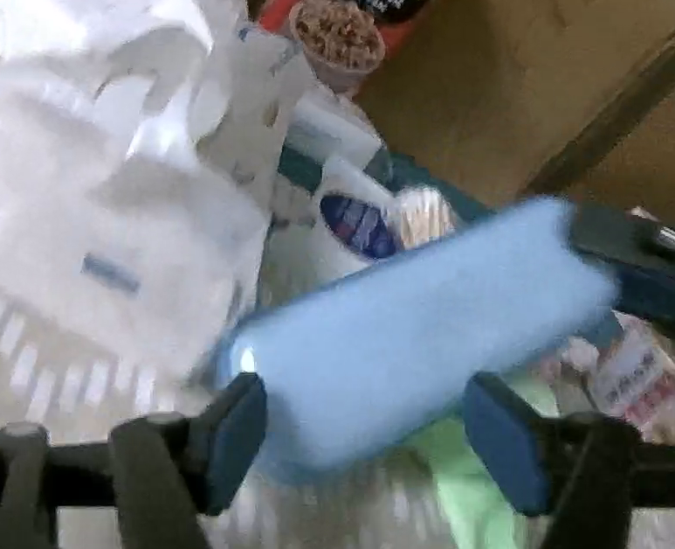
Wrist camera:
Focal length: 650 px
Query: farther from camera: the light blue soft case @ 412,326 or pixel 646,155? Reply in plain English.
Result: Of the light blue soft case @ 412,326 and pixel 646,155, the camera is farther from pixel 646,155.
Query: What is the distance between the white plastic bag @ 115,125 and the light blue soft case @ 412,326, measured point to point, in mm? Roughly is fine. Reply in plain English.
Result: From the white plastic bag @ 115,125 to the light blue soft case @ 412,326 it is 90 millimetres.
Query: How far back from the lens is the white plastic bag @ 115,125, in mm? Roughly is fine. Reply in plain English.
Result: Looking through the camera, the white plastic bag @ 115,125 is about 146 millimetres away.
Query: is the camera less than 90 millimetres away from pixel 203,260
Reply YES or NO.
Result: NO
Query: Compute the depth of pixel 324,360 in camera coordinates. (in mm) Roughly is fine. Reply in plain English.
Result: Pixel 324,360 lies at roughly 160 millimetres from the camera.
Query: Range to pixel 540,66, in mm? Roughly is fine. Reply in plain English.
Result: Looking through the camera, pixel 540,66 is about 522 millimetres away.
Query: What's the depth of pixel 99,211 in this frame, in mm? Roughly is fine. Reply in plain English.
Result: The distance between the lens and pixel 99,211 is 152 millimetres.
